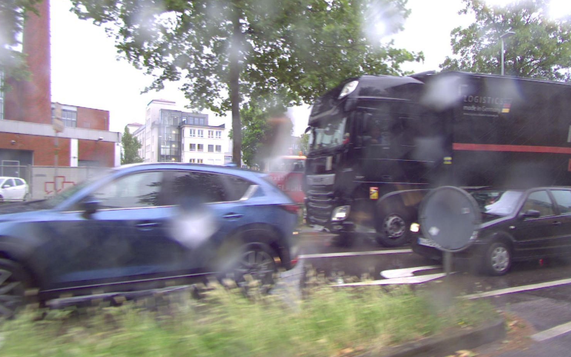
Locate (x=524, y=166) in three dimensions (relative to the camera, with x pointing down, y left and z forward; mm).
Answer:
(-296, -6181, 10011)

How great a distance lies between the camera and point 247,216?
15.2ft

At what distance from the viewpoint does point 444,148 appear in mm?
9253

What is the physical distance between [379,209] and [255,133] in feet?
109

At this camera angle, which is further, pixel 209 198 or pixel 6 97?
pixel 6 97

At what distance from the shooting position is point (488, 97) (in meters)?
9.45

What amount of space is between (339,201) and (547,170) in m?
5.89

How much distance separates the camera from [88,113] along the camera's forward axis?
203 ft

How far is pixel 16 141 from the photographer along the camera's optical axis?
1015 inches

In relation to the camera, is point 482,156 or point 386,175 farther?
point 482,156

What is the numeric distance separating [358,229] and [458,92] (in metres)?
4.07

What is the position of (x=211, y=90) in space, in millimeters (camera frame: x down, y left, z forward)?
(-3640, 3194, 16281)

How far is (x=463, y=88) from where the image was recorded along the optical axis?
365 inches

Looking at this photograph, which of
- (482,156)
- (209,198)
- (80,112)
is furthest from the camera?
(80,112)

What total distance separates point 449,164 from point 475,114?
130cm

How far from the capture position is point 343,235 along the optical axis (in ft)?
30.8

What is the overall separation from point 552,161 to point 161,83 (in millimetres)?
12904

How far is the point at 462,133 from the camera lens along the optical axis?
9186mm

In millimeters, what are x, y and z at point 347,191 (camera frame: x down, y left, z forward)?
(277, -1385, 8611)

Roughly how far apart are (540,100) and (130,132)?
56935 millimetres

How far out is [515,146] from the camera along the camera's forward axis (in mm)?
9492

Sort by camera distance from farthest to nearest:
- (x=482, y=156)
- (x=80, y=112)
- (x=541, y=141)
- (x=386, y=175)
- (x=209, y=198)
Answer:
(x=80, y=112) > (x=541, y=141) > (x=482, y=156) > (x=386, y=175) > (x=209, y=198)

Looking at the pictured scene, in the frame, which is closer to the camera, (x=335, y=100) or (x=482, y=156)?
(x=335, y=100)
